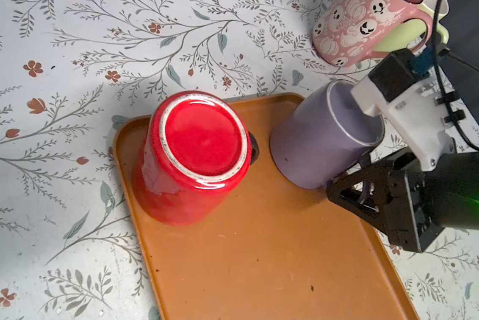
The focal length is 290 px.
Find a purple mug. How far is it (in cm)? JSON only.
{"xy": [322, 139], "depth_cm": 28.0}
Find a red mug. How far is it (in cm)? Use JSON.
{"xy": [192, 155], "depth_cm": 20.6}
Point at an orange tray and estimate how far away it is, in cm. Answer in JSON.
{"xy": [280, 274], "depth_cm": 29.0}
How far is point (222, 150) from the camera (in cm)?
21.7
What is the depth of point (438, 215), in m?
0.225
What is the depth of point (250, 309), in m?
0.267
